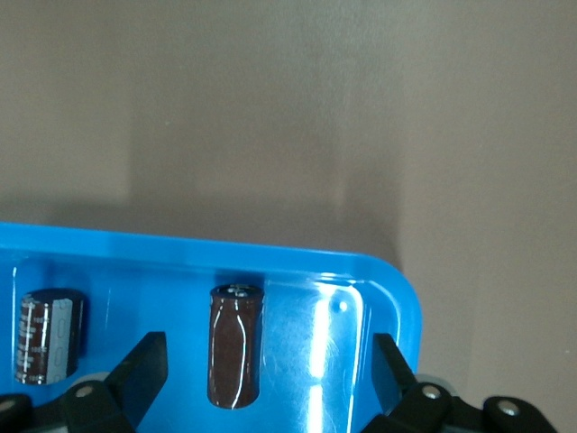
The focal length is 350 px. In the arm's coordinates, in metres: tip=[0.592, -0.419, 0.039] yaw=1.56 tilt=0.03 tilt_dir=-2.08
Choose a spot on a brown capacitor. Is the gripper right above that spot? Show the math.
Brown capacitor: pixel (237, 345)
Where the gripper would land: (276, 317)
Error right in the image ≈ -0.019 m
Error up in the image ≈ -0.004 m
Image right, in the arm's axes = (cos(yaw), sin(yaw)) = (cos(1.56), sin(1.56)) = (0.011, 1.000)
Image up, in the arm's axes = (-sin(yaw), cos(yaw)) = (-1.000, 0.011)
Move = error right × image right + error up × image up = -0.019 × (0.011, 1.000) + (-0.004) × (-1.000, 0.011) = (0.004, -0.019) m
Target = tip + move = (0.592, -0.419) + (0.004, -0.019) = (0.596, -0.438) m
Length of the move = √(0.004² + (-0.019)²) = 0.019 m
Lined up (within 0.02 m)? 0.019 < 0.02, so yes
